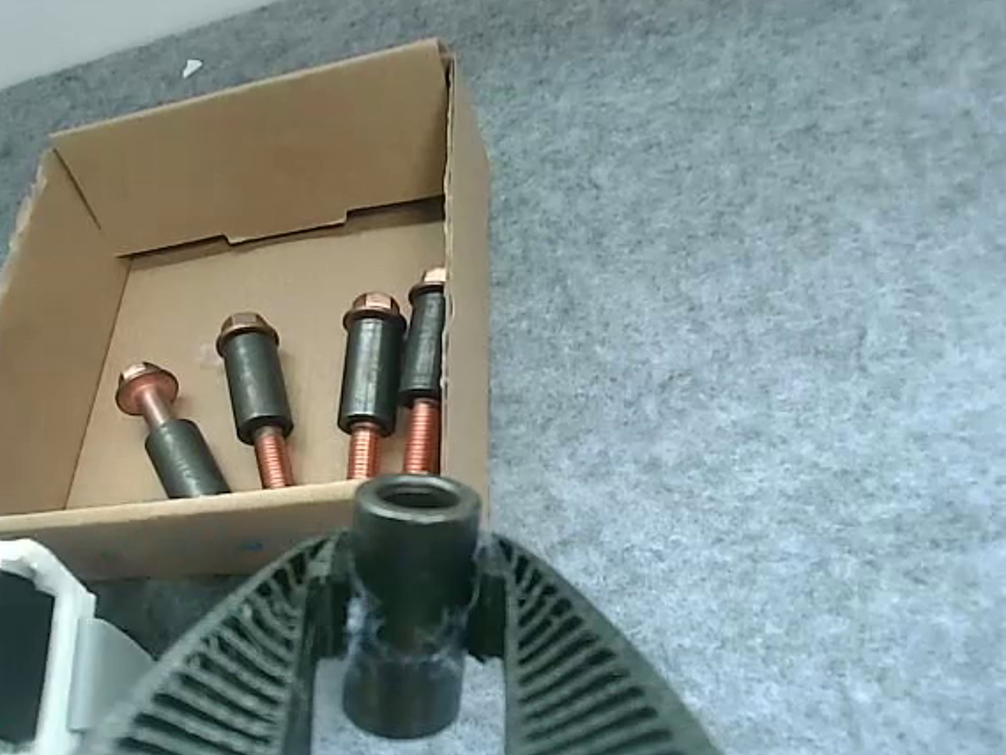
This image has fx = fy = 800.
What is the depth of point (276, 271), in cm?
29.8
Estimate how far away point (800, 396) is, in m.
0.22
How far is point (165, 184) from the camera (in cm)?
29.3
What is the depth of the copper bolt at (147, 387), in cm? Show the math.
Actual size ≈ 1.8 cm
Edge pixels: (143, 416), (151, 362)
Size in the image = √((151 - 143)² + (416 - 362)²) = 55 px
Depth = focal length × actual size / size in the image = 800 × 1.8 / 55 = 26.2 cm
